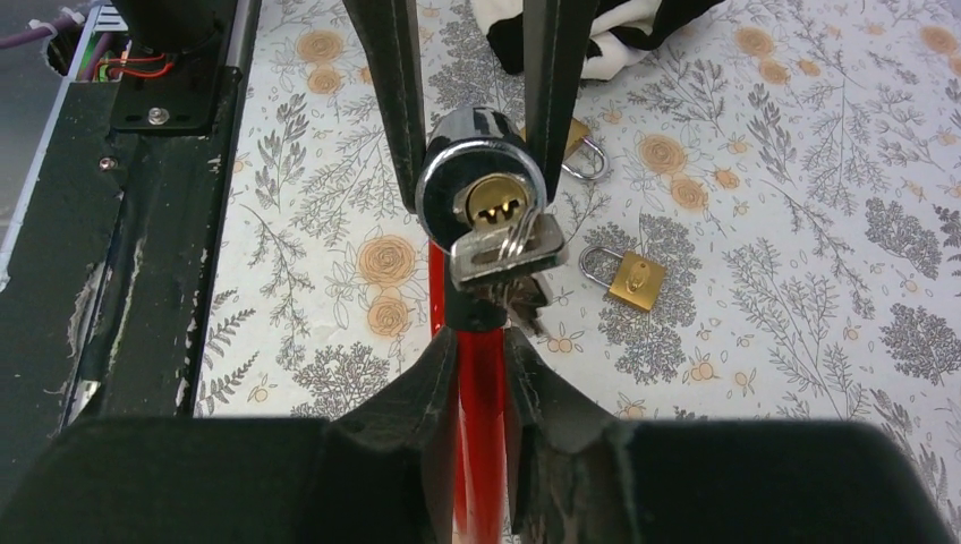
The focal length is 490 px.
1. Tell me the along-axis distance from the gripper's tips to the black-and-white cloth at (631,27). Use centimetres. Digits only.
32.9
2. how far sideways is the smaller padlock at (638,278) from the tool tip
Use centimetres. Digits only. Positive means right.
10.6
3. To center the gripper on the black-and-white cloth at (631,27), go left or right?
right
